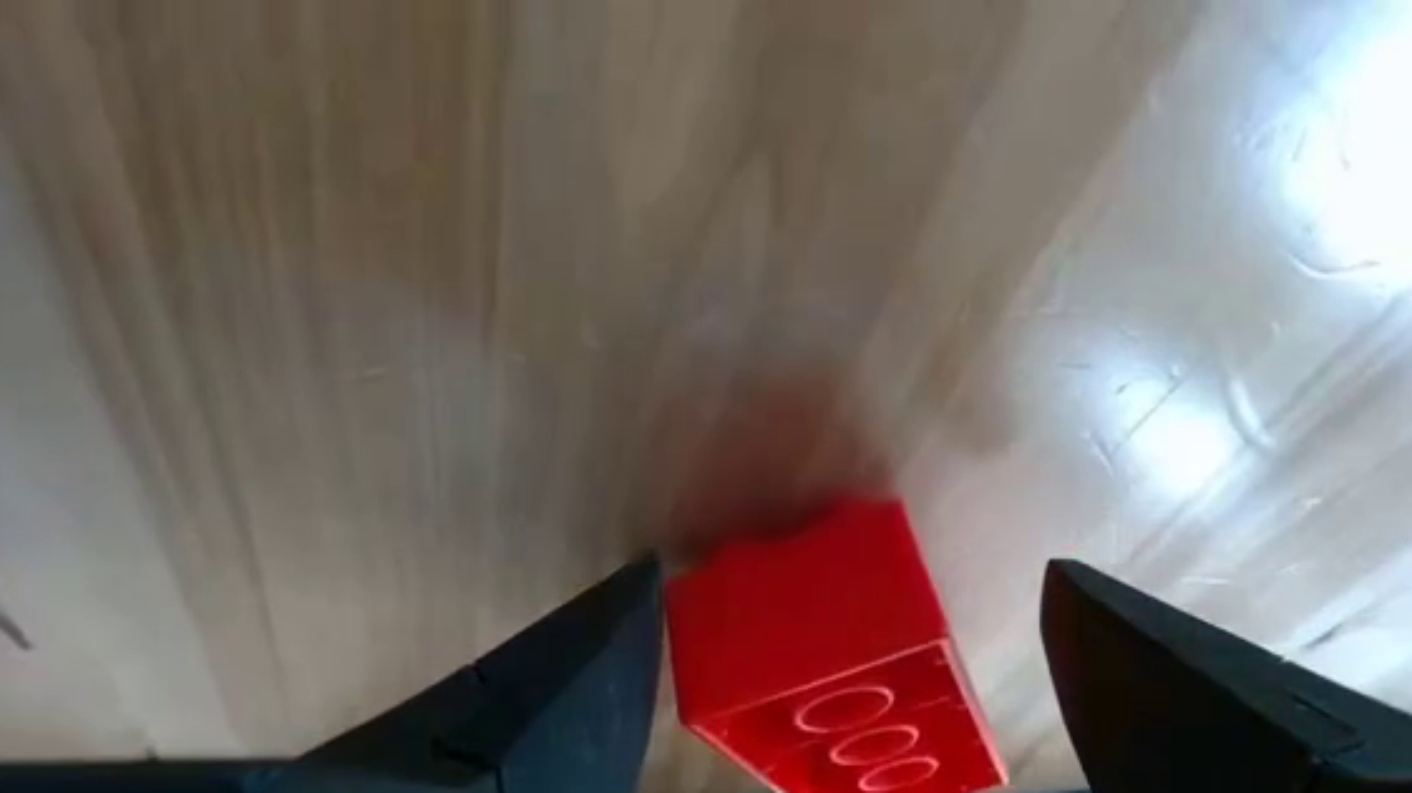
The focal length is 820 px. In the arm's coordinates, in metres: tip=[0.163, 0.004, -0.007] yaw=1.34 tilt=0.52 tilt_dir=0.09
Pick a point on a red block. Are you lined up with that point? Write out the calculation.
Red block: pixel (826, 693)
Where the gripper would land: (860, 593)
Error right in the image ≈ -0.007 m
Error up in the image ≈ -0.001 m
Image right, in the arm's axes = (cos(yaw), sin(yaw)) = (cos(1.34), sin(1.34)) = (0.229, 0.973)
Image up, in the arm's axes = (-sin(yaw), cos(yaw)) = (-0.973, 0.229)
Move = error right × image right + error up × image up = -0.007 × (0.229, 0.973) + (-0.001) × (-0.973, 0.229) = (-0.001, -0.007) m
Target = tip + move = (0.163, 0.004) + (-0.001, -0.007) = (0.162, -0.003) m
Length of the move = √((-0.001)² + (-0.007)²) = 0.007 m
Lined up (within 0.02 m)? 0.007 < 0.02, so yes
